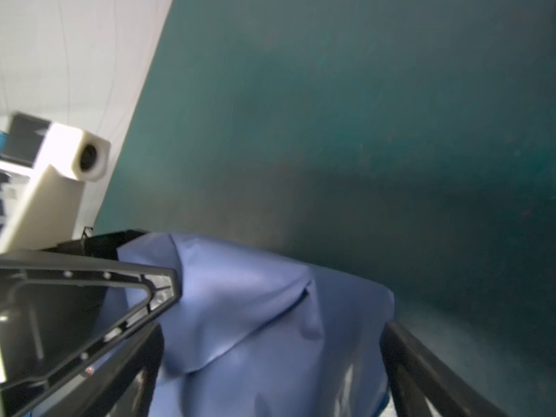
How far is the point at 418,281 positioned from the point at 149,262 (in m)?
0.178

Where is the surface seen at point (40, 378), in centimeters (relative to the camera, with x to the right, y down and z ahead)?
(-10.0, 6.6, 9.7)

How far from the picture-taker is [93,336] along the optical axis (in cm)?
10.9

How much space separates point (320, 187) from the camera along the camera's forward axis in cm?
23.0

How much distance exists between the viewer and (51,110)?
0.476 meters

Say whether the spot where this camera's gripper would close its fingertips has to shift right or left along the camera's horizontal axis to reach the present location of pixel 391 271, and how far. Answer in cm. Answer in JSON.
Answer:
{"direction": "right", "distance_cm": 9.0}

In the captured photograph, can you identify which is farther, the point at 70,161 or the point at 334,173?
the point at 334,173

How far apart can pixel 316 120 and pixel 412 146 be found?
0.317ft

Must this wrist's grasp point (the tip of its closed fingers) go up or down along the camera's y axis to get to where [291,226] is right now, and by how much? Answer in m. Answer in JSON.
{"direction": "up", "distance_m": 0.030}

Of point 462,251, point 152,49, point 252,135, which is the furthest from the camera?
point 152,49

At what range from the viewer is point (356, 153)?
21.5cm

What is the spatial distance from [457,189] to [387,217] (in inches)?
1.93

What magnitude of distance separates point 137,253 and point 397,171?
7.72 inches

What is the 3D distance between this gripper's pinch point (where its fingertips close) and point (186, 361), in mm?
42

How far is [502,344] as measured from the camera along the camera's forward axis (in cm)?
14.4

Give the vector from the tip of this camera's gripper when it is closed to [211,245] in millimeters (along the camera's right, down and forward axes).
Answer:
(-30, -30, 25)

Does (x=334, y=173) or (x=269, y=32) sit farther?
(x=269, y=32)

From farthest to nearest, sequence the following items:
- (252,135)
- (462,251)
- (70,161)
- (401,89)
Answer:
(252,135) → (401,89) → (462,251) → (70,161)

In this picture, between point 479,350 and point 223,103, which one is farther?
point 223,103

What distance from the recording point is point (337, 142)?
0.228 metres

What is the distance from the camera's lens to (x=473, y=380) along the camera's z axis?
0.148 m

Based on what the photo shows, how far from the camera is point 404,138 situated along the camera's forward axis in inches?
7.67

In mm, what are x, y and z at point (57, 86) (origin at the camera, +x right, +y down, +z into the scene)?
(-468, -243, 471)

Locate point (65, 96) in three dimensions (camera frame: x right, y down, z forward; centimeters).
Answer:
(-46.3, -23.0, 48.5)

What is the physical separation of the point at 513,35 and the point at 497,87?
37 mm

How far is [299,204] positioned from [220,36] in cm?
33.9

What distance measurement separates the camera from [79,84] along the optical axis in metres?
0.497
